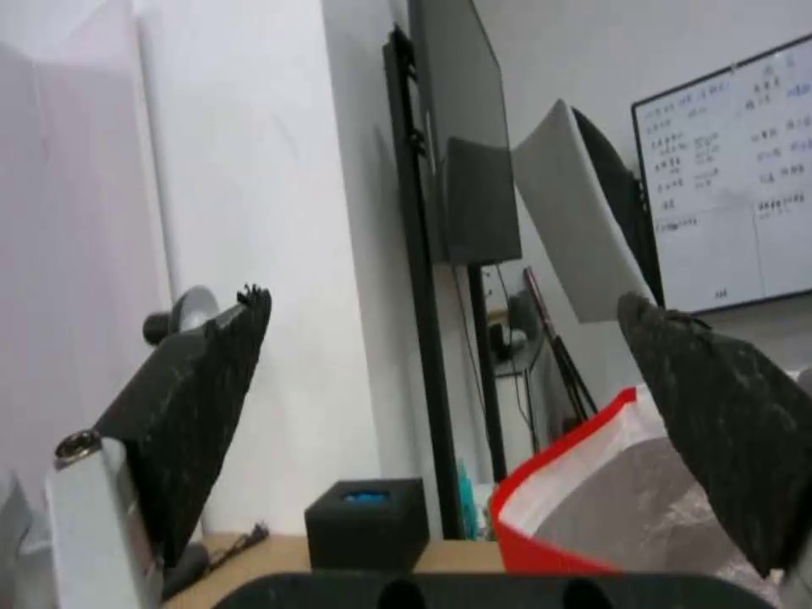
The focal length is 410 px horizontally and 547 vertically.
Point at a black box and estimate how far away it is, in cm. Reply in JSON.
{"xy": [368, 525], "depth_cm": 72.0}
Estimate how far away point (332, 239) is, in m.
0.873
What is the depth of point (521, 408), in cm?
187.0
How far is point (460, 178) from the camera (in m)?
0.824
